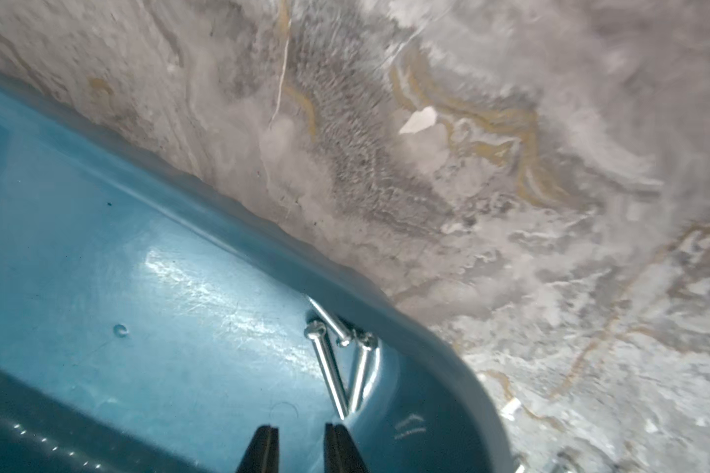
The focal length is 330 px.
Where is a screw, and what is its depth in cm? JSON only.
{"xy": [315, 332], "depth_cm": 13.5}
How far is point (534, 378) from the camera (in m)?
0.140
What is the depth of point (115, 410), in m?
0.153
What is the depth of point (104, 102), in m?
0.122
